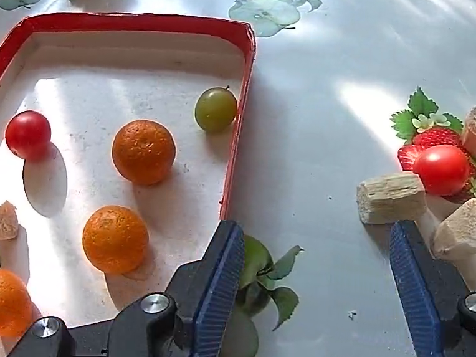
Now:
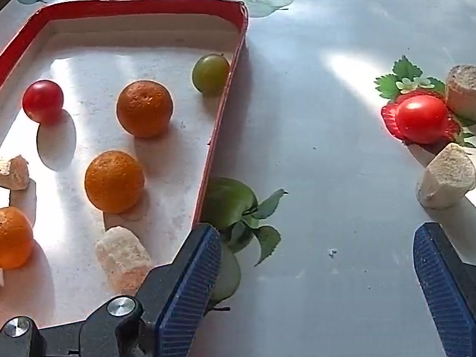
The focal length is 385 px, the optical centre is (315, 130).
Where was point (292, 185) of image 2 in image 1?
[308, 241]
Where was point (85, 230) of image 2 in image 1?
[85, 290]
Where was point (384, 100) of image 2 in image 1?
[400, 141]
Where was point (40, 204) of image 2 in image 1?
[33, 256]
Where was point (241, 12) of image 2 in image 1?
[247, 37]
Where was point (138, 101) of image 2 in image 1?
[137, 148]
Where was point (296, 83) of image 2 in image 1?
[308, 119]
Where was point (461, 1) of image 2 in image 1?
[473, 23]
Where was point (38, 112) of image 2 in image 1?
[23, 148]
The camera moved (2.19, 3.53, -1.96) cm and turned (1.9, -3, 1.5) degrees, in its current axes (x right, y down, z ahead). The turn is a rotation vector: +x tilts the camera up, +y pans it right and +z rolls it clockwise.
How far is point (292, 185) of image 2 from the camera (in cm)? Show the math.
Match in image 1: (308, 241)
Lens distortion: small
With the camera's turn undone = (308, 241) rotated by (-1.9, 3, -1.5) degrees = (331, 255)
Shift in y = 255 − 185 = 70 px
Pixels from centre = 255 − 130 = 125 px
Depth = (focal length × move down − pixels from centre × move ahead) ÷ shift = (385 × 3.53 − 125 × (-1.96)) ÷ 70 = (1359.05 − (-245)) ÷ 70 = 1604.05 ÷ 70 = 22.9 cm
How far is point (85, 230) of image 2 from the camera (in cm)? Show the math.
Match in image 1: (85, 290)
Lens distortion: too large to triangulate
Estimated depth ≈ 18.6 cm
